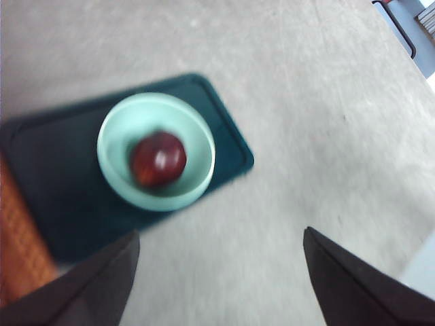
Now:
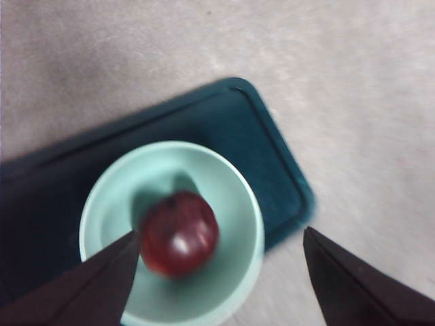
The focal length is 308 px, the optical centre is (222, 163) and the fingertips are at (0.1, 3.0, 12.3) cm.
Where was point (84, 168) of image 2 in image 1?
[91, 119]
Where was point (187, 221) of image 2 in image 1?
[166, 145]
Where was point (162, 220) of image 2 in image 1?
[150, 143]
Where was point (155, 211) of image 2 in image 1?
[143, 141]
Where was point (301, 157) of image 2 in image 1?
[242, 129]
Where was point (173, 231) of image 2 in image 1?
[158, 148]
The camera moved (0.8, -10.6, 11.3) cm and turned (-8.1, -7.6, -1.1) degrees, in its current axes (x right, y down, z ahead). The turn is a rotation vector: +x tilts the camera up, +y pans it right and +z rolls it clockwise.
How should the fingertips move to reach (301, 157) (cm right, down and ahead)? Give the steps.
Same point in image 1: (242, 129)
Lens distortion: small
With the camera's turn undone = (242, 129) rotated by (8.1, 7.6, 1.1) degrees = (286, 84)
Disparity in y = 84 − 157 = -73 px
Pixels from centre = 84 − 163 = -79 px
Depth = (focal length × move down − pixels from centre × move ahead) ÷ disparity = (308 × (-10.6) − (-79) × 11.3) ÷ (-73) = (-3264.8 − (-892.7)) ÷ (-73) = -2372.1 ÷ (-73) = 32.5 cm
Right of the camera = (x − centre x) × depth ÷ focal length = (301 − 222) × 32.5 ÷ 308 = 8.3 cm
Down from the camera = (y − centre y) × depth ÷ focal length = (157 − 163) × 32.5 ÷ 308 = -0.6 cm
From the fingertips = (right, down, depth) − fingertips = (8.3, -0.6, 32.5) − (0.1, 3.0, 12.3) = (8.2, -3.6, 20.2) cm
Is that point where the fingertips would close? no
